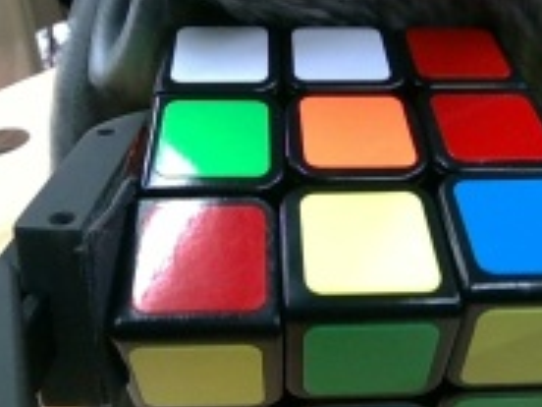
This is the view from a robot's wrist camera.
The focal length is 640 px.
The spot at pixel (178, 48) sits 0.103 meters from the camera.
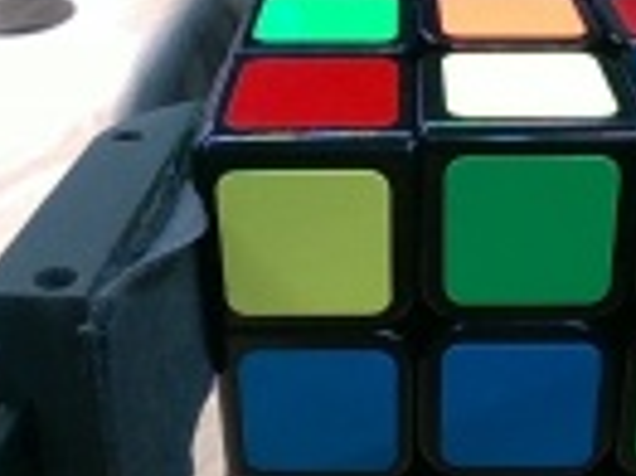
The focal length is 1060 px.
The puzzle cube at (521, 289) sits 0.091 meters from the camera.
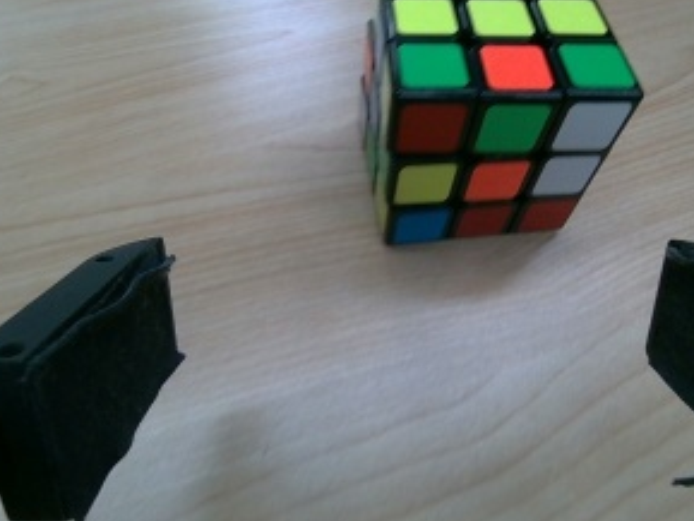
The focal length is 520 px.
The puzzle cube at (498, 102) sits 0.112 meters from the camera.
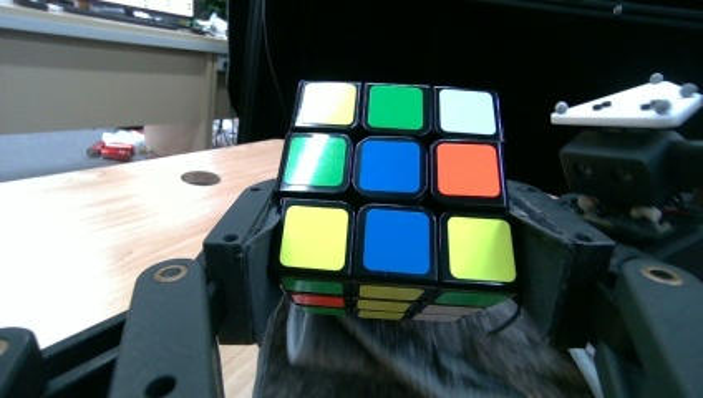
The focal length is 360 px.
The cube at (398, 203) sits 0.090 meters from the camera.
